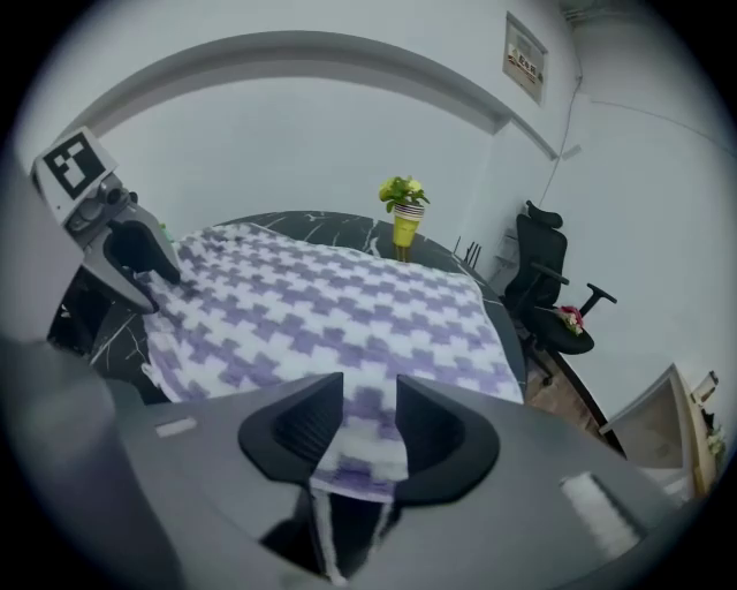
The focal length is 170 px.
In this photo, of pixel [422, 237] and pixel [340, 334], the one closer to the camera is pixel [340, 334].
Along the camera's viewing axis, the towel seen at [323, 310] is 209 mm out.
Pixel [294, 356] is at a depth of 156 mm.
